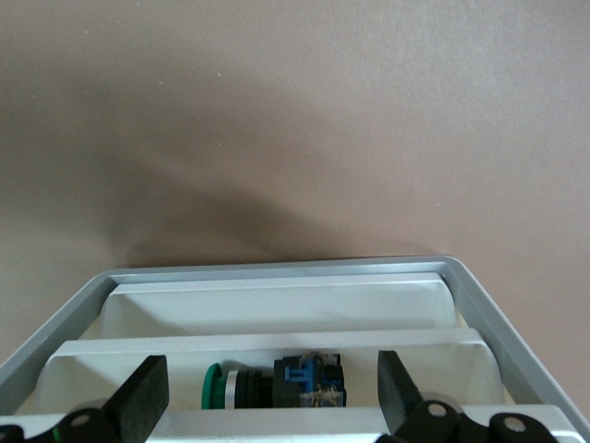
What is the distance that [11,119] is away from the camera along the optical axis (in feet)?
0.807

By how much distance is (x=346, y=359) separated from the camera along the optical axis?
0.198 meters

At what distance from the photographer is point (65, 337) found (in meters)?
0.223

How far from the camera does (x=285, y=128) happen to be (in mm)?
239

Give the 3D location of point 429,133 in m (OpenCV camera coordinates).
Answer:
(0.087, -0.061, 0.235)

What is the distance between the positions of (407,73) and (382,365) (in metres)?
0.173

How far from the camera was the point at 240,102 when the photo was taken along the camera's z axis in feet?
0.766

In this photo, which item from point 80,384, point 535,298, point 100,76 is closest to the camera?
point 80,384

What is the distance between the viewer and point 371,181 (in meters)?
0.251

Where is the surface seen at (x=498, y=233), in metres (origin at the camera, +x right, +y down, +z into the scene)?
(0.148, 0.006, 0.262)

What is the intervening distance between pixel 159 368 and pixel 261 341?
73mm

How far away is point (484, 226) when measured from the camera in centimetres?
26.0

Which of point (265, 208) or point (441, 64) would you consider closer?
point (441, 64)

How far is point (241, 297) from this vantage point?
0.839 feet

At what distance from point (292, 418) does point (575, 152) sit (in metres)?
0.243

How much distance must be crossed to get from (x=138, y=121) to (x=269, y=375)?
0.608 ft

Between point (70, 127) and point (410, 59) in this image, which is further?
point (70, 127)

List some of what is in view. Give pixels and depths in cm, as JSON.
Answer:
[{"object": "drawer lips", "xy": [277, 338], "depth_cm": 20.7}, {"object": "green-capped button", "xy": [273, 388], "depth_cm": 18.3}]
